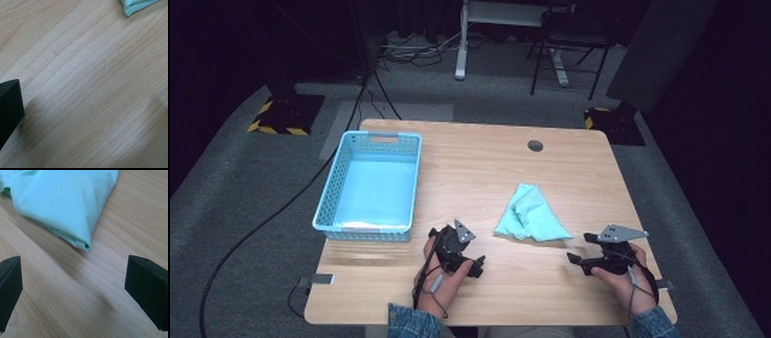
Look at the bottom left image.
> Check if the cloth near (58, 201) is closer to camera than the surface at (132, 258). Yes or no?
No
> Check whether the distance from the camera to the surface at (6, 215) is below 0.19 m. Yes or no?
Yes
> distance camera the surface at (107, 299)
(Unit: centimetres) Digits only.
12.1
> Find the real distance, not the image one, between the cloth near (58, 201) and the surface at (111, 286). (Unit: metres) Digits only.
0.084
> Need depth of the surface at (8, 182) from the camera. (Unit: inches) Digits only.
5.6
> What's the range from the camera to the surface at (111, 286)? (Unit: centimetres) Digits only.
12.7
